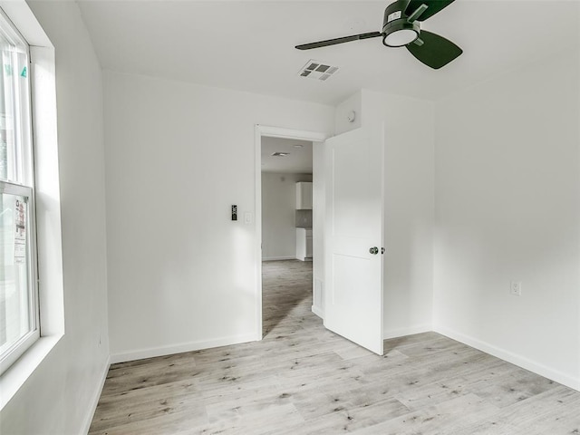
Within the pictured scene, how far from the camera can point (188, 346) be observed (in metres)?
2.91

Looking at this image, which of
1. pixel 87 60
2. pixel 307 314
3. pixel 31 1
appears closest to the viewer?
pixel 31 1

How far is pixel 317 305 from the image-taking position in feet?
13.1

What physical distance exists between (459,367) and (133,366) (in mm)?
2767

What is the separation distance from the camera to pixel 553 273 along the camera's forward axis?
2406 mm

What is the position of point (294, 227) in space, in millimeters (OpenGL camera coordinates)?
(145, -304, -8992)

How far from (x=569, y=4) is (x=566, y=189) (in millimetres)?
1248

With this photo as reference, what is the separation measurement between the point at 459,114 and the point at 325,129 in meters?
1.36

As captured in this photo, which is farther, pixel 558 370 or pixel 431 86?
pixel 431 86

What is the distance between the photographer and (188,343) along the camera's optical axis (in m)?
2.91

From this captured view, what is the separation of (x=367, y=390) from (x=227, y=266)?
1.62 metres

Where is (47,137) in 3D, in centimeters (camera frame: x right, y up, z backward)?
(-107, 36, -137)

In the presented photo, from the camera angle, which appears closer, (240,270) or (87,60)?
(87,60)

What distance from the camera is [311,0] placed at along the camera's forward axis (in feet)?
5.84

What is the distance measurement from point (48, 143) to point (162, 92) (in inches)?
65.3

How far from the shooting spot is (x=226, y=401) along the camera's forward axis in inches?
83.9

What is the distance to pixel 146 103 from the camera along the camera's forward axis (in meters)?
2.77

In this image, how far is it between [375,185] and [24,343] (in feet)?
8.33

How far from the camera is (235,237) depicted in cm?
308

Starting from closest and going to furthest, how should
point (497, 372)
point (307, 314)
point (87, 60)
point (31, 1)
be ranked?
1. point (31, 1)
2. point (87, 60)
3. point (497, 372)
4. point (307, 314)

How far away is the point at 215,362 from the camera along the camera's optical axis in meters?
2.69

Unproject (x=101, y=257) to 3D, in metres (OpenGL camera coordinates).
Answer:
(-1.49, -0.32, -2.45)

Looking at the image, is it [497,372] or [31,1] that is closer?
[31,1]
